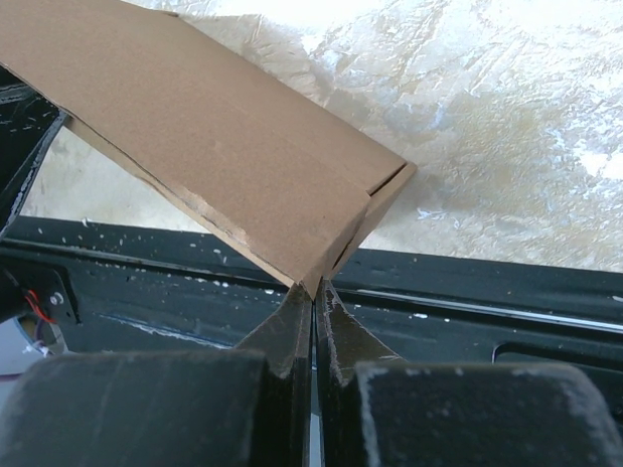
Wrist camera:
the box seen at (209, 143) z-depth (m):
0.154
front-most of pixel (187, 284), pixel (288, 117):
pixel (288, 117)
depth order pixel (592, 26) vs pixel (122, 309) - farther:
pixel (122, 309)
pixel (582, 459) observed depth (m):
0.028
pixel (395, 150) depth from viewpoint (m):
0.223
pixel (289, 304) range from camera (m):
0.113
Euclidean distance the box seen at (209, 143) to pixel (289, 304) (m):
0.076
